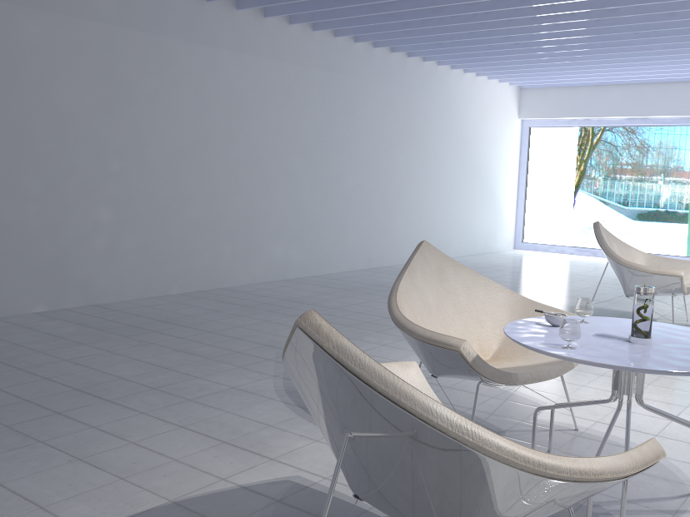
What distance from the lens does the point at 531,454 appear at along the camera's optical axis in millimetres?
1455

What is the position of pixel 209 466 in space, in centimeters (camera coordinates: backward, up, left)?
(-262, -74, 48)

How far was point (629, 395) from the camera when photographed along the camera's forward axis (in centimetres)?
245

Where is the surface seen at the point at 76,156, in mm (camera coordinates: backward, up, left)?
(-5343, 746, 1955)

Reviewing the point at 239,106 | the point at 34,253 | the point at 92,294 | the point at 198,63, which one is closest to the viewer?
the point at 34,253

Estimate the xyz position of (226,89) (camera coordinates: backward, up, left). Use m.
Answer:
(-6.45, 1.48, 1.04)

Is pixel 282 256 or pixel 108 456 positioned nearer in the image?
pixel 108 456

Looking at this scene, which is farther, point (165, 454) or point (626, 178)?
point (626, 178)

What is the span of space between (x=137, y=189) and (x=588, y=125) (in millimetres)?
7306

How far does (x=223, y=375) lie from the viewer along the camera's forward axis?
380cm

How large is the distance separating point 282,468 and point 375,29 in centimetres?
554

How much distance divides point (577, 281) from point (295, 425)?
5.63m

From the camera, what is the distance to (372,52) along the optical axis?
8107mm

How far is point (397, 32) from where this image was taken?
24.7ft

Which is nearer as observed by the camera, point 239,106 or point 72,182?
point 72,182

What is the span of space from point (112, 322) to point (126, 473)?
8.47 ft

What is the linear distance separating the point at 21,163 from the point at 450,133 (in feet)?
19.5

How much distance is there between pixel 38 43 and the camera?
5027 mm

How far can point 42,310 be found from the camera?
525 centimetres

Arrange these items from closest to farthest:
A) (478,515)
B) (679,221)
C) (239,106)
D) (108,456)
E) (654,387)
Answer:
1. (478,515)
2. (108,456)
3. (654,387)
4. (239,106)
5. (679,221)

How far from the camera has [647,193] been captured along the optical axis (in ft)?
39.0

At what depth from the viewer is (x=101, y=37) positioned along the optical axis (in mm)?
5407

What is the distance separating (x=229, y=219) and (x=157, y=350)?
99.6 inches
